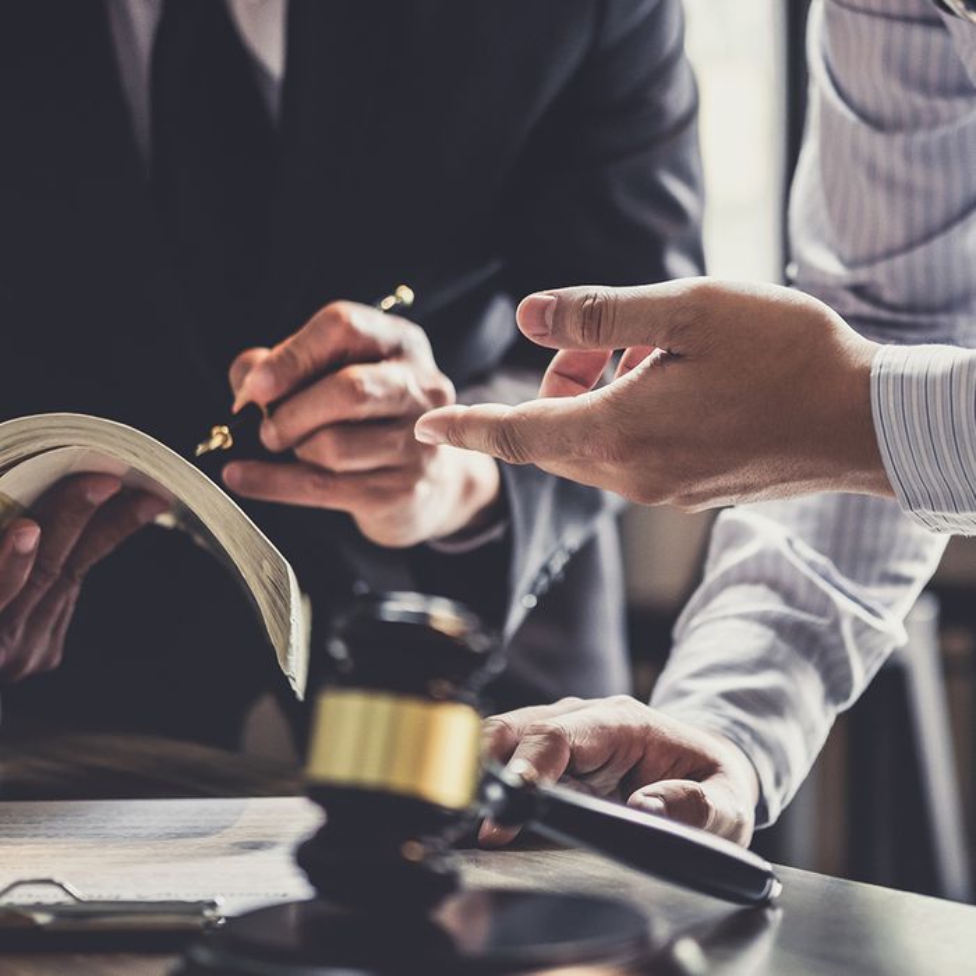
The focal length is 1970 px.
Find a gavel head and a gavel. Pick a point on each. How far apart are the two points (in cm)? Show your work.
Gavel head: at (396, 749), depth ≈ 56.7 cm
Gavel: at (435, 802), depth ≈ 56.9 cm
Difference in the image plane ≈ 1.9 cm
Depth difference = 56.9 - 56.7 = 0.2 cm
Distance = √(difference in the image plane² + depth difference²) = √(1.9² + 0.2²) = 1.9 cm
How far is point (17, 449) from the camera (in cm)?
74.9
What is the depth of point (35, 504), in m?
0.805
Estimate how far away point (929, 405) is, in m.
0.764
